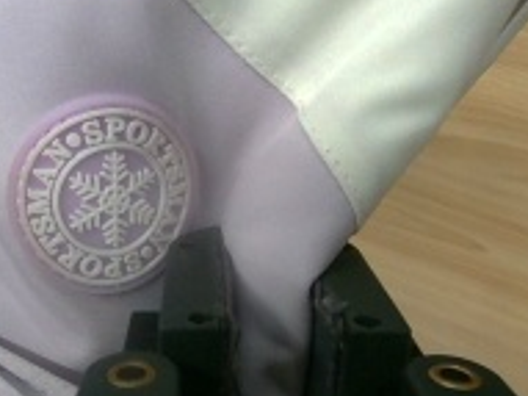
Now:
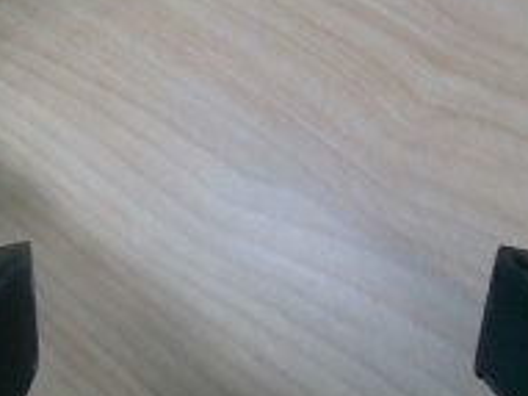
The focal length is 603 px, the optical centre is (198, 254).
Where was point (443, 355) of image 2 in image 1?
out of view
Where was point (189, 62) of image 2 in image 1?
out of view
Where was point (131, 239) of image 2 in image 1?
out of view
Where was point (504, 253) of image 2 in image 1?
on the gripper
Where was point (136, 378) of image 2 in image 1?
out of view
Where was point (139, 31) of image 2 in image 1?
out of view
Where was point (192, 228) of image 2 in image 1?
out of view
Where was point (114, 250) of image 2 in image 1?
out of view
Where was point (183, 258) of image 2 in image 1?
out of view
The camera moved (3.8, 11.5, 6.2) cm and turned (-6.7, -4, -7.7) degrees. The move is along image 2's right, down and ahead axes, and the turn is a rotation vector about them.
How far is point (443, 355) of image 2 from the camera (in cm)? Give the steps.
Match in image 1: out of view, so can't triangulate
Estimated depth ~ 14.3 cm
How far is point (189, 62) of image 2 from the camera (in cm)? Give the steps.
Match in image 1: out of view, so can't triangulate
Estimated depth ~ 20.3 cm
